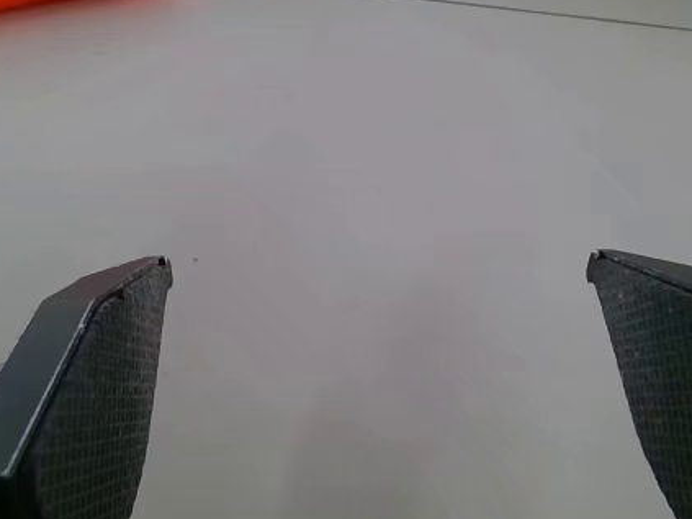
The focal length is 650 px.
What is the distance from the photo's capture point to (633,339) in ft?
0.297

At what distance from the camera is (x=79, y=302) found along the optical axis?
7.3 cm

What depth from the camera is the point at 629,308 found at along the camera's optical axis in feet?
0.301

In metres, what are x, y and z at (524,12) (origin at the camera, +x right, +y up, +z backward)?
(0.080, 0.112, -0.289)

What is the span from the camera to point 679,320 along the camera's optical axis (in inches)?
3.09

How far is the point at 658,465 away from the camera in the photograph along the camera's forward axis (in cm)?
8.3

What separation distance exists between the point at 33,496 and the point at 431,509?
0.078m

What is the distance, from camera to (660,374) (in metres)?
0.083

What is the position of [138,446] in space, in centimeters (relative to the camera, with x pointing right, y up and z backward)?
(-2.7, -2.4, -8.2)

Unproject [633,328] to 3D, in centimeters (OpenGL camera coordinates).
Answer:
(4.0, -0.9, -9.1)

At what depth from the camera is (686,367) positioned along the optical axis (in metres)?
0.077

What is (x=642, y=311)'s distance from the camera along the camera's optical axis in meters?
0.088

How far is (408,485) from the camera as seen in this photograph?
0.121 meters
